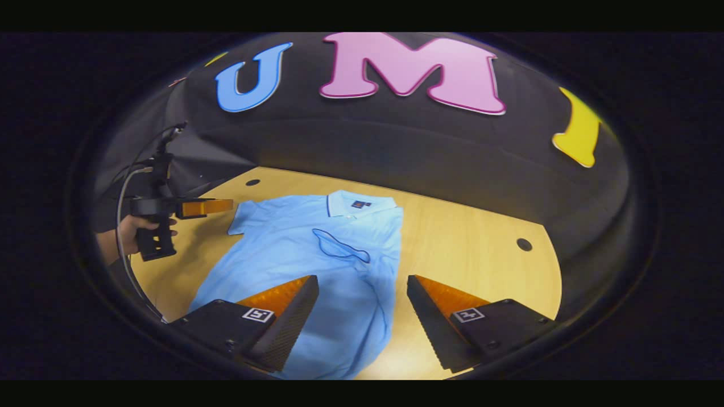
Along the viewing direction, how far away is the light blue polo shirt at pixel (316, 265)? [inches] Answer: about 12.0 in
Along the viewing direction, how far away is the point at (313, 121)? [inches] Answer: about 17.0 in
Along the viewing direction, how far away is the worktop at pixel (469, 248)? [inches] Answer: about 14.0 in
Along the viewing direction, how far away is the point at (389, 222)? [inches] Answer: about 16.2 in
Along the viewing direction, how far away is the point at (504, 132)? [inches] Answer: about 11.0 in
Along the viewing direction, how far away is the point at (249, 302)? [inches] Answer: about 3.2 in
